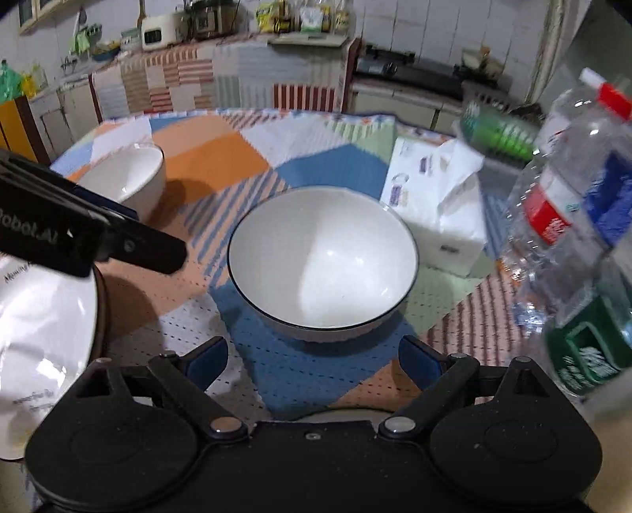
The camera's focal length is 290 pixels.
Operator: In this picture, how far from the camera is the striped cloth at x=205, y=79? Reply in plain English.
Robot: In camera coordinates, the striped cloth at x=205, y=79 has a depth of 998 mm.
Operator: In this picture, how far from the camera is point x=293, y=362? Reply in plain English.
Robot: In camera coordinates, point x=293, y=362 has a depth of 198 mm.
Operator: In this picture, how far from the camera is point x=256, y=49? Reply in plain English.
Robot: In camera coordinates, point x=256, y=49 has a depth of 875 mm.
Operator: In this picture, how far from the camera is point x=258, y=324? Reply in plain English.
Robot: In camera coordinates, point x=258, y=324 has a depth of 215 mm.
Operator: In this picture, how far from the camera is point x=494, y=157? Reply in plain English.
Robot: In camera coordinates, point x=494, y=157 has a depth of 271 mm.
